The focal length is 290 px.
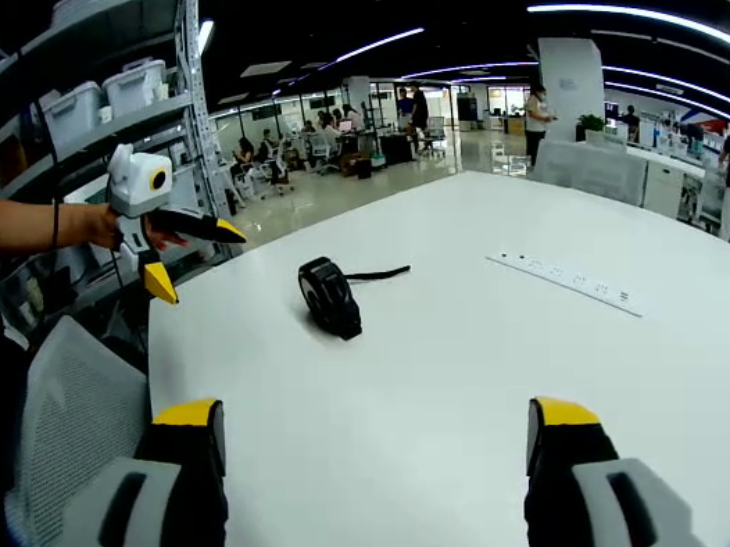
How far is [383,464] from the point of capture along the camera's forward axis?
217 mm

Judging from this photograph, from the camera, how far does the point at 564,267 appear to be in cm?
41.7

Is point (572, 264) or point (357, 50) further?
point (357, 50)

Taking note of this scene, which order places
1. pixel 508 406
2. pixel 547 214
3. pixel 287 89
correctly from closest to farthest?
1. pixel 508 406
2. pixel 547 214
3. pixel 287 89

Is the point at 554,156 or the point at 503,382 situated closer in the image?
the point at 503,382

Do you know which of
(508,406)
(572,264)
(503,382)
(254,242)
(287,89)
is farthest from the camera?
(287,89)

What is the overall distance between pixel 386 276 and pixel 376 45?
5424mm

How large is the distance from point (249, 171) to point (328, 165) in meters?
1.426

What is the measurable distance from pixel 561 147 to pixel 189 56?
4.640 ft

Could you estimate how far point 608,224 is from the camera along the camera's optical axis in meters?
0.527

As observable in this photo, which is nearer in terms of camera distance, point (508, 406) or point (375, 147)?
point (508, 406)

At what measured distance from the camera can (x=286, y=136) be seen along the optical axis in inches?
212.09

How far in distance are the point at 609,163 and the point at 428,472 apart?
1046 millimetres

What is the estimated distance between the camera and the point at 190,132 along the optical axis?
49.96 inches

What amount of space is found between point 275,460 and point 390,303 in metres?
0.264

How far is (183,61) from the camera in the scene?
2.920 ft

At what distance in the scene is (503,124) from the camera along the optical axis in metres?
4.870

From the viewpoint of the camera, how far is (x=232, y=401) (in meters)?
0.296

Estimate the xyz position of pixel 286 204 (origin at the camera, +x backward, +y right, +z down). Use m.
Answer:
(-3.840, -1.077, -0.932)

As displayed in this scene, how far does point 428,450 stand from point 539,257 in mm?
394

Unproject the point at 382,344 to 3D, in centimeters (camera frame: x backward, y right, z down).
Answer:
(-35.1, 2.1, 8.7)

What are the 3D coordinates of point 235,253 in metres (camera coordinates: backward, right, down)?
(-1.099, -0.523, -0.078)

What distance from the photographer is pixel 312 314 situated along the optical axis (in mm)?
417
